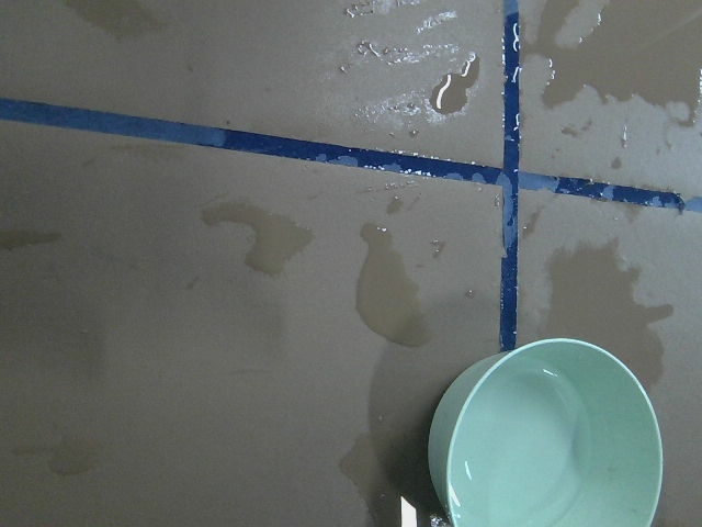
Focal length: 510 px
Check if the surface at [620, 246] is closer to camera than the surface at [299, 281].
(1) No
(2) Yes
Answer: 1
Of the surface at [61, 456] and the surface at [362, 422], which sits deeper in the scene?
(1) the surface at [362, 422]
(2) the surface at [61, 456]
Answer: 1
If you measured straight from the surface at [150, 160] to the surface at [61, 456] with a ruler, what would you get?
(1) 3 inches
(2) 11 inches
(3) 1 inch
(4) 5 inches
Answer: 4
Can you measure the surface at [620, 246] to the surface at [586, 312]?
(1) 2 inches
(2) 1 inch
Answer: 1
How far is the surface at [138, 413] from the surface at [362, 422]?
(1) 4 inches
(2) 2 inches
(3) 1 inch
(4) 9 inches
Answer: 1
